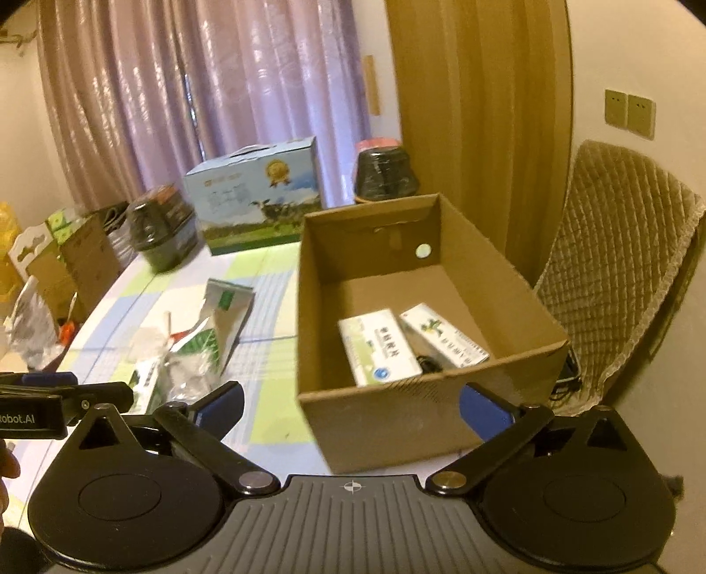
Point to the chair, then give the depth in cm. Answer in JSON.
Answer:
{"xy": [618, 283], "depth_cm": 55.5}

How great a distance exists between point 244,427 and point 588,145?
35.99 inches

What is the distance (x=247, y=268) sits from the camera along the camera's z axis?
0.638 metres

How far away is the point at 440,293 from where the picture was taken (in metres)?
0.495

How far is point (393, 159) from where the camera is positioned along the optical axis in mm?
558

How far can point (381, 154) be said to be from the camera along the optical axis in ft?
1.821

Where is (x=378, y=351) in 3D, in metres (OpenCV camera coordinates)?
(0.031, 0.055, 0.385)

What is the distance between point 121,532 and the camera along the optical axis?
0.034 m

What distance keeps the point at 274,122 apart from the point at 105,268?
1.064m

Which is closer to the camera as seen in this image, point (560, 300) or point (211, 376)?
point (211, 376)

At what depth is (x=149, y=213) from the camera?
0.600 meters

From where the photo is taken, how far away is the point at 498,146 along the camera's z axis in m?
0.727

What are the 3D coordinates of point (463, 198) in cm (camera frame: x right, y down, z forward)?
(29.7, -28.6, 81.6)

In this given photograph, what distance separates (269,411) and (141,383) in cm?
19.7

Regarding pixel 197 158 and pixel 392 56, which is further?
pixel 197 158

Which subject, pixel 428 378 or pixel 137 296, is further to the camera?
pixel 137 296

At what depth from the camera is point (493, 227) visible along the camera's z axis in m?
0.873

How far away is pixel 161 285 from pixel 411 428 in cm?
62.8
